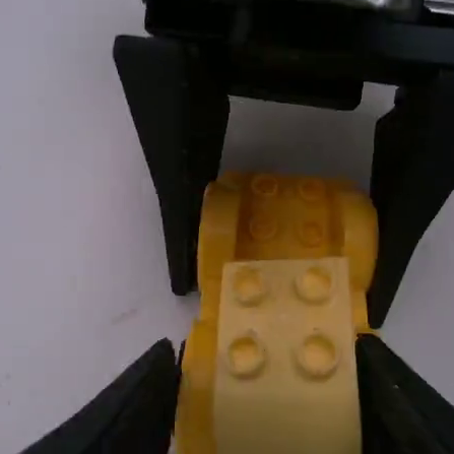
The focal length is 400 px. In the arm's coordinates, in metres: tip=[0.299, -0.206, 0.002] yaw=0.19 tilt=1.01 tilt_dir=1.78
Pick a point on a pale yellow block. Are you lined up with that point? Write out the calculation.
Pale yellow block: pixel (286, 375)
Going straight down, the gripper lands at: (266, 357)
Gap right in the image ≈ 0.004 m
Gap up in the image ≈ -0.006 m
Image right, in the arm's axes = (cos(yaw), sin(yaw)) = (cos(0.19), sin(0.19)) = (0.982, 0.189)
Image up, in the arm's axes = (-sin(yaw), cos(yaw)) = (-0.189, 0.982)
Move = gap right × image right + gap up × image up = 0.004 × (0.982, 0.189) + (-0.006) × (-0.189, 0.982) = (0.005, -0.005) m
Goal = tip + move = (0.299, -0.206) + (0.005, -0.005) = (0.304, -0.211) m
Distance to move = √(0.005² + (-0.005)²) = 0.007 m
Lined up (within 0.02 m)? 0.007 < 0.02, so yes
